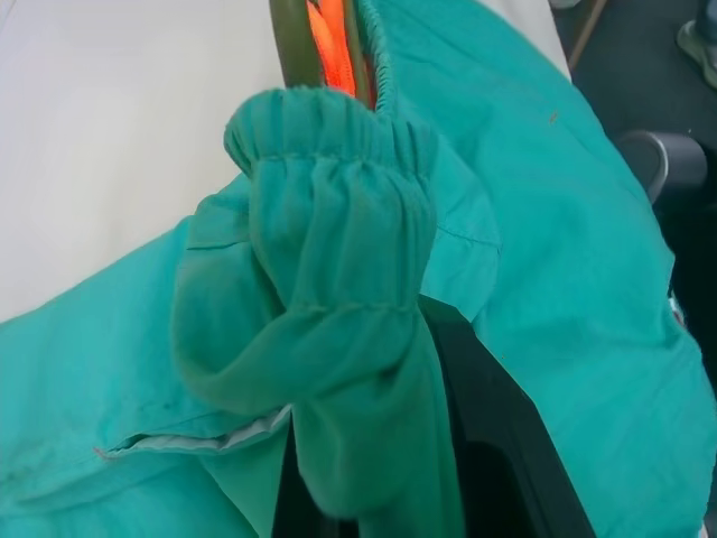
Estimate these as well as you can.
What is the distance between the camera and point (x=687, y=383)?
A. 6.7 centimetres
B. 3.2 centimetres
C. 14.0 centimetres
C. 14.0 centimetres
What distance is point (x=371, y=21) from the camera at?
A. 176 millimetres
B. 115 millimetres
B. 115 millimetres
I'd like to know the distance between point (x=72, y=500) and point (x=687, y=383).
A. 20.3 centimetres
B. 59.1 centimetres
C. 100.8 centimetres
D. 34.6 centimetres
A. 20.3 centimetres
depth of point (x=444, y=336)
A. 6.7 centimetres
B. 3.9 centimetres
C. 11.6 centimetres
A. 6.7 centimetres
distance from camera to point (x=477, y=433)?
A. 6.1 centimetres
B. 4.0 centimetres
A. 6.1 centimetres
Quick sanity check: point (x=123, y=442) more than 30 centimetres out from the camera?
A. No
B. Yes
A. No
